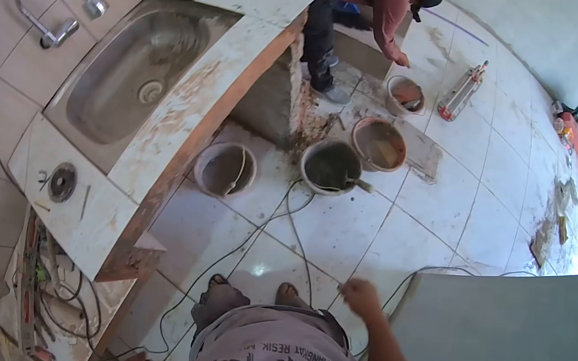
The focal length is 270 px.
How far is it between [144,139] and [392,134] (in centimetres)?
117.2

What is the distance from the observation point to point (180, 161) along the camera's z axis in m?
0.499

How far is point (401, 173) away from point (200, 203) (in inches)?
44.36

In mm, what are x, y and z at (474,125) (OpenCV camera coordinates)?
(1373, -418, 1592)

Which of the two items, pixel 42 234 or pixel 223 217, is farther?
pixel 223 217

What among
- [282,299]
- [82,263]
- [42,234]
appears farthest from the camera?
[282,299]

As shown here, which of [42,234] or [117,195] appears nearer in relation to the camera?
[117,195]

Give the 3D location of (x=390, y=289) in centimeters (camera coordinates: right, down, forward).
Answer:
(55.6, 55.3, 126.2)

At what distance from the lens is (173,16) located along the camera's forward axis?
63.2cm

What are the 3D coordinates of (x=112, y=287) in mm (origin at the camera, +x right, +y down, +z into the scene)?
(-453, 279, 551)

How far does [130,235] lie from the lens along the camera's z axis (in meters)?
0.461

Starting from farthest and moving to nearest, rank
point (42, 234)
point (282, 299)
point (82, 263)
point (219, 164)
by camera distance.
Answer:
point (219, 164) → point (282, 299) → point (42, 234) → point (82, 263)

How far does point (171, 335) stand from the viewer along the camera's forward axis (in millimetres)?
1112

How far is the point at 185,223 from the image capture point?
1332 millimetres

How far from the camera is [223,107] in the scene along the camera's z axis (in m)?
0.533

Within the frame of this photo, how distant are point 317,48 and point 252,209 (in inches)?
34.30

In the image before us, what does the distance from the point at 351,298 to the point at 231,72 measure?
1.731 feet

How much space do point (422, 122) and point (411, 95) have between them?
0.205 meters

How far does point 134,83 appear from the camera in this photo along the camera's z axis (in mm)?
686

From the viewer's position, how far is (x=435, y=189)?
142.4 cm

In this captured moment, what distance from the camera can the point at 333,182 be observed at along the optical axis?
131.1cm

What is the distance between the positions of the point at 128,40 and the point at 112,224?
63.0 centimetres

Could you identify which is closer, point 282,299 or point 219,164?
point 282,299
